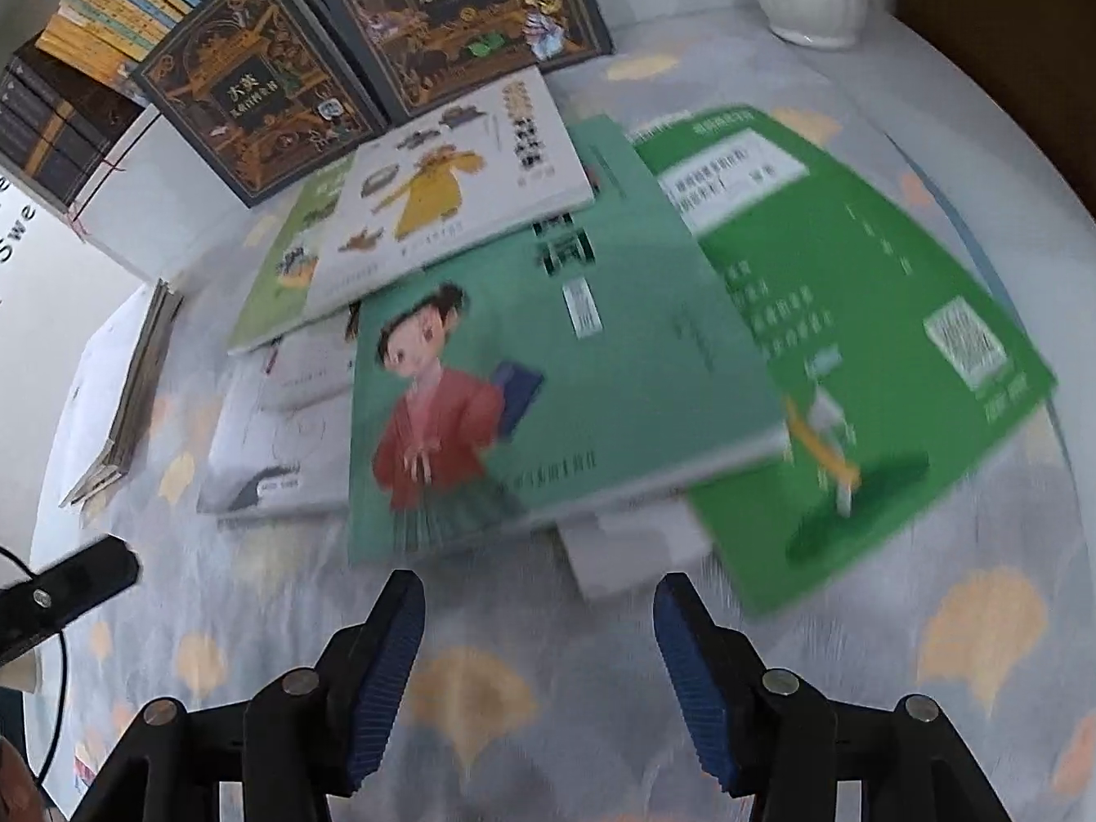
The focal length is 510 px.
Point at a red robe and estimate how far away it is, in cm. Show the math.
Pixel: (463, 412)
Edge pixels: (410, 508), (466, 374)
Apparent span = sqrt((466 - 410)^2 + (508 - 374)^2) = 145 px
Actual span ≈ 5.5 cm
Depth = focal length * actual span / apparent span = 510 * 5.5 / 145 = 19.3 cm
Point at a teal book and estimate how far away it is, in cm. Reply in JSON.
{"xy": [577, 364], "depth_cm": 17.3}
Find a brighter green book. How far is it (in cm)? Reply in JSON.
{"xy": [899, 368], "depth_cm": 13.7}
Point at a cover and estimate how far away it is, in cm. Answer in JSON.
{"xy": [463, 21], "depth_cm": 29.5}
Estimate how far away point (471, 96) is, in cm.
32.9
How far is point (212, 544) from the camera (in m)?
0.246
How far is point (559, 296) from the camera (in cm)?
19.0
